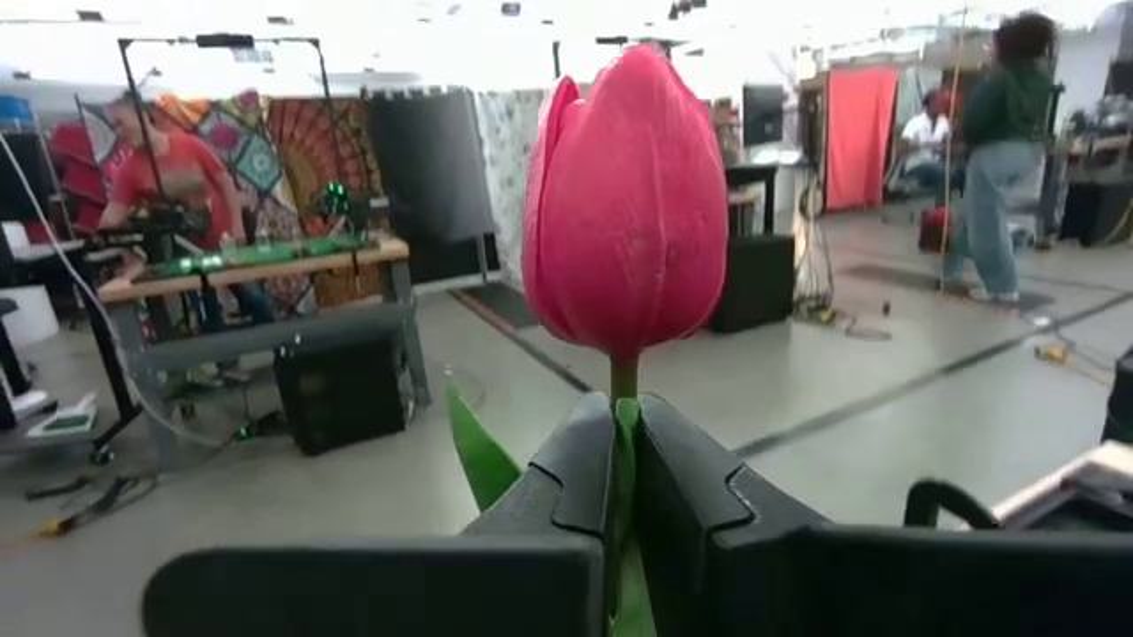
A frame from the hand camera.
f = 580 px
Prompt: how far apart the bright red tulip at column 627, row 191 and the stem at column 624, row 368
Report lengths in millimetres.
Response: Roughly 31 mm.

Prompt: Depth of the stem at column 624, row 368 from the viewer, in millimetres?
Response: I'd estimate 100 mm.

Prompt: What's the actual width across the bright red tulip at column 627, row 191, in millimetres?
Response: Around 33 mm across.

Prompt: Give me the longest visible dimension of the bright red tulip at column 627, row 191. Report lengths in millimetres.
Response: Roughly 49 mm at its longest.

